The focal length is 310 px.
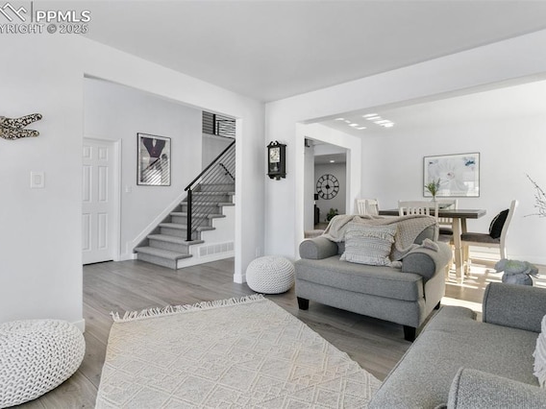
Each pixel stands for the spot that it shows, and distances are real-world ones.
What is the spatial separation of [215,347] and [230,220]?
11.7 ft

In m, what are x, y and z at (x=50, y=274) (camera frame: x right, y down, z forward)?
(-1.67, 0.52, 2.38)

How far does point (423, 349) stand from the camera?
1.31 m

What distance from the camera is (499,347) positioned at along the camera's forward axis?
1336 millimetres

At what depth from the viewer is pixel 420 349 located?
131cm

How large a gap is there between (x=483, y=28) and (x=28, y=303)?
3986 millimetres

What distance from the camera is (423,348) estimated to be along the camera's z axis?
1316 millimetres

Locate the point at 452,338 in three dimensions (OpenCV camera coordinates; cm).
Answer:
(81, 61, 140)

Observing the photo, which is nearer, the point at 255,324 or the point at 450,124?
the point at 255,324

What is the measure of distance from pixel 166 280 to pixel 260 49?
118 inches

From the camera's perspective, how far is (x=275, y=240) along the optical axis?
4.30 m

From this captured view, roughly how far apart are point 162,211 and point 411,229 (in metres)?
4.44

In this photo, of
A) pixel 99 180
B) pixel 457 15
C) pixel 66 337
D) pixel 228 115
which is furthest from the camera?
pixel 99 180

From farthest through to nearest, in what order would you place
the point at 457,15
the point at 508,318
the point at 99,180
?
the point at 99,180
the point at 457,15
the point at 508,318

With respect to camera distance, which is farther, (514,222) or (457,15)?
(514,222)

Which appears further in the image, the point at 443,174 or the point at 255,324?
the point at 443,174

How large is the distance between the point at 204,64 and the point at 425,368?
307cm

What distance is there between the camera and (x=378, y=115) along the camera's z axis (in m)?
5.07

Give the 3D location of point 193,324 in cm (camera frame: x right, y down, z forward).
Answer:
(-67, 103, 268)

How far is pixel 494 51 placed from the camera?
261 cm

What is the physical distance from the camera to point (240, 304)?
3186mm

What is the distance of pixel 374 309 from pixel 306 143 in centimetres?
572

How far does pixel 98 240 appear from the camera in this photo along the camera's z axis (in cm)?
501
